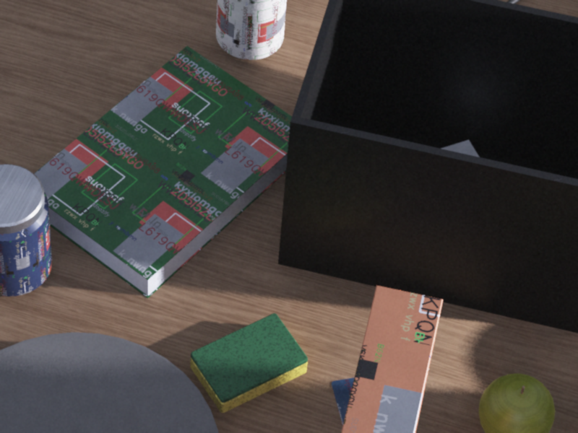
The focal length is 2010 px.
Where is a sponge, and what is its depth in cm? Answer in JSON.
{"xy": [248, 362], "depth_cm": 187.5}
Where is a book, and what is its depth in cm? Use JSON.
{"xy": [166, 169], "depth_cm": 199.7}
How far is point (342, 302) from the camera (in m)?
1.952
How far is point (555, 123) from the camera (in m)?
2.007
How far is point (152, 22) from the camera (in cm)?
215.7
